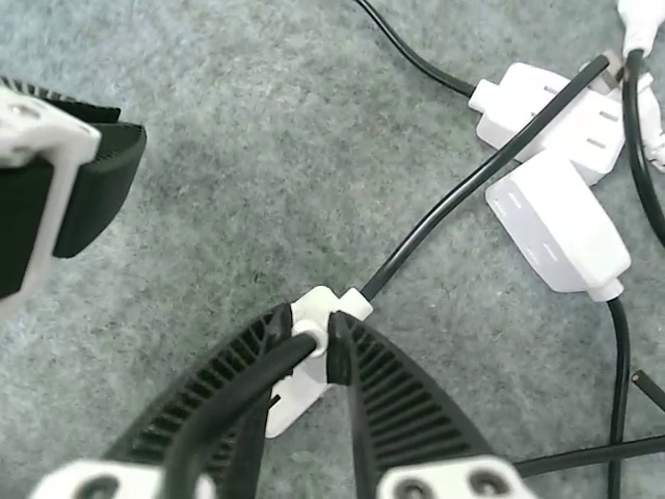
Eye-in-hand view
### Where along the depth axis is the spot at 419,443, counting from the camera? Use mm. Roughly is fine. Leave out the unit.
85

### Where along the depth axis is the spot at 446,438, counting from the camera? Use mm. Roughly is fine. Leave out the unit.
85

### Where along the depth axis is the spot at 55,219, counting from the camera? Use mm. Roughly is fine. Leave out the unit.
104

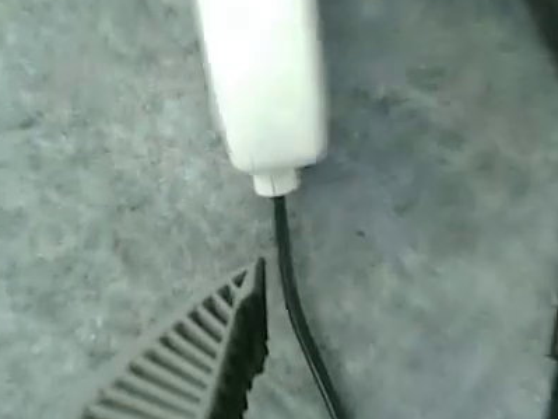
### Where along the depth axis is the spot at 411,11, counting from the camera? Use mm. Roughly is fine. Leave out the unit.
151

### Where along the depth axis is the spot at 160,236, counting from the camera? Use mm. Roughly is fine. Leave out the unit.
160

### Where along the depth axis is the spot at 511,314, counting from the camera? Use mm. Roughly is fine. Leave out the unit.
172

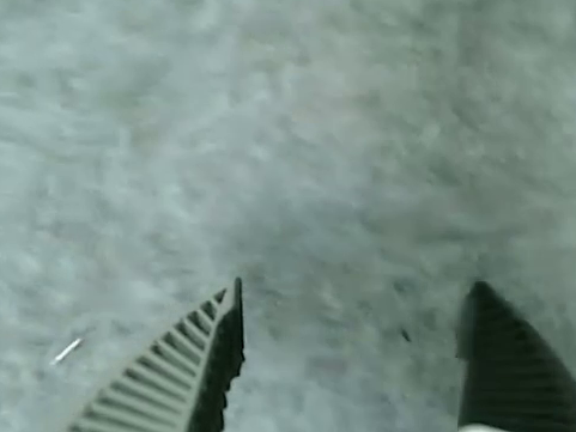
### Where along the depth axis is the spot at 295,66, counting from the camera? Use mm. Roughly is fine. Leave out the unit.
143

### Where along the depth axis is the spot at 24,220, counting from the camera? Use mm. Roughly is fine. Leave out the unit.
144

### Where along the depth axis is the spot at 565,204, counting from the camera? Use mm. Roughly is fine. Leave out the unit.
142

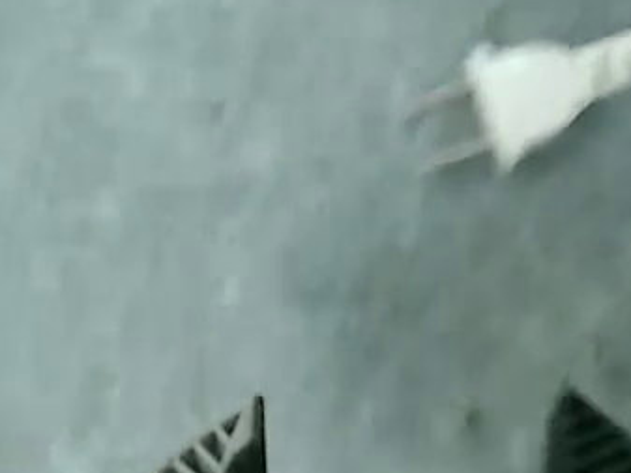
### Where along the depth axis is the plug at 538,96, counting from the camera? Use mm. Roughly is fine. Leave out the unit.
174

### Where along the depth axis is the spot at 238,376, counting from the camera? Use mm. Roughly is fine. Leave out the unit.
177

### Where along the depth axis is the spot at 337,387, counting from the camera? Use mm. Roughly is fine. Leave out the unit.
175

